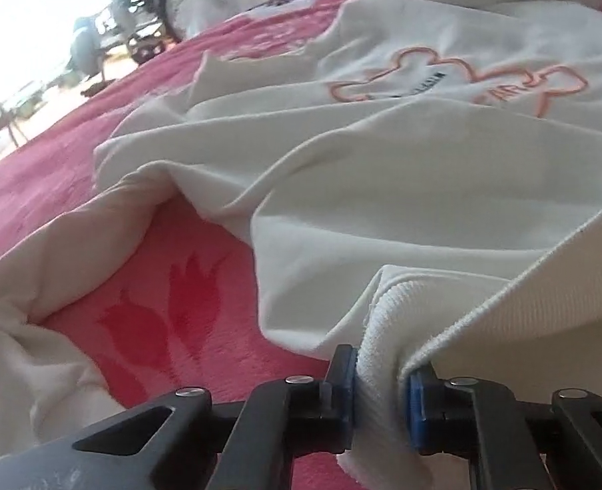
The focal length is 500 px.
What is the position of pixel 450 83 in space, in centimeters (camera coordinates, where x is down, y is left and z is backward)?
(-12.2, -10.9, -35.1)

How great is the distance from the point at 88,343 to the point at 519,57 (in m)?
0.368

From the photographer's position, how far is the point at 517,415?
84 mm

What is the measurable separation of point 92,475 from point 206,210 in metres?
0.249

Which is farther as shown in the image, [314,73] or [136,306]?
[314,73]

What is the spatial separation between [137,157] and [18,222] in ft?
0.583

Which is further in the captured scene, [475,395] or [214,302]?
[214,302]

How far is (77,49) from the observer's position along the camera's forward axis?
1.965 metres

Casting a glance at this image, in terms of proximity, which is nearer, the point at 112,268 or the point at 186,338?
the point at 186,338

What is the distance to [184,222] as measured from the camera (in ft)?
1.108

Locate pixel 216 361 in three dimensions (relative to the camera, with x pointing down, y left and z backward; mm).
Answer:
(55, 41, -236)

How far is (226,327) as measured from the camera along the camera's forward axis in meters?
0.252

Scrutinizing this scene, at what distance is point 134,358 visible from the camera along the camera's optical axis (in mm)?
262

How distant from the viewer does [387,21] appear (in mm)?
462

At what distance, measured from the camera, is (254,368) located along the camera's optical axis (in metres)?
0.224

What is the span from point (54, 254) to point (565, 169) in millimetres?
317

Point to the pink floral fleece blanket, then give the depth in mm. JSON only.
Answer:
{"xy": [192, 296], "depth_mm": 280}

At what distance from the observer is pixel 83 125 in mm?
552
